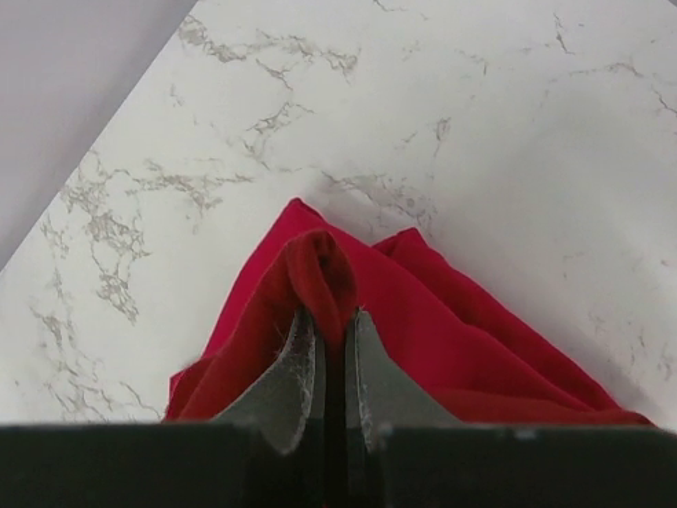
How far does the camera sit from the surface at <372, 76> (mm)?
311 mm
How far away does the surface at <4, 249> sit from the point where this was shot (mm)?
468 mm
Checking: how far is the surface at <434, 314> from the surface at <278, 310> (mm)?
130 mm
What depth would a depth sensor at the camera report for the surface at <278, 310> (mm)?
143 mm
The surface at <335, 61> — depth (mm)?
323 mm
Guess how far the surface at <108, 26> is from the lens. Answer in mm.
362 mm
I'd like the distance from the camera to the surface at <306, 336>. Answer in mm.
122 mm
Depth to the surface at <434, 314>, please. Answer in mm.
257 mm
